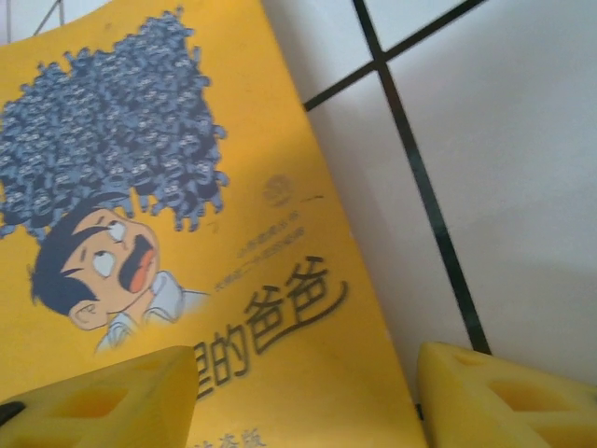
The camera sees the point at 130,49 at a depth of 14.0 cm.
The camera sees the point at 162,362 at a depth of 8.0 cm.
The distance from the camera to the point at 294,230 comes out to 10.5 cm.
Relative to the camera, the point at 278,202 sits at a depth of 10.8 cm.
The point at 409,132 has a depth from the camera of 10.6 cm.
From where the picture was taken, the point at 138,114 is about 13.5 cm away.
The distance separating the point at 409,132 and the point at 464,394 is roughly 7.0 cm.
